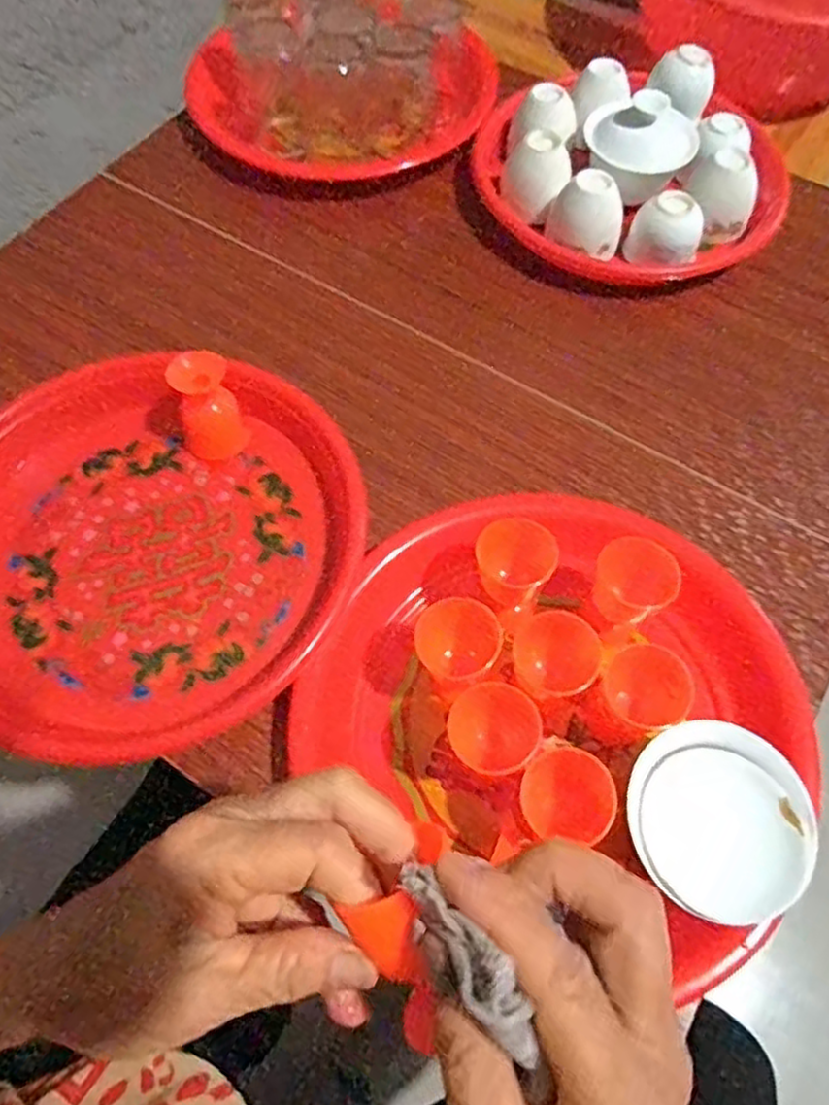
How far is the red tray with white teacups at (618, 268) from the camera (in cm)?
54.0
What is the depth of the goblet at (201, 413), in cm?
43.5
